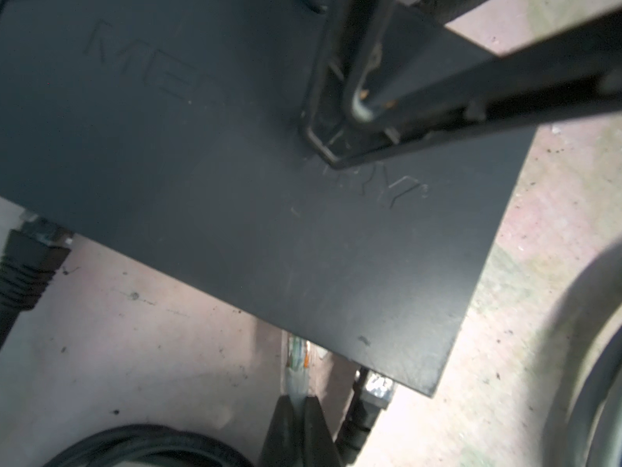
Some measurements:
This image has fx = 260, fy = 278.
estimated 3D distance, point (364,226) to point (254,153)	0.041 m.
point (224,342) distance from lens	0.097 m.
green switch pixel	No green switch visible.
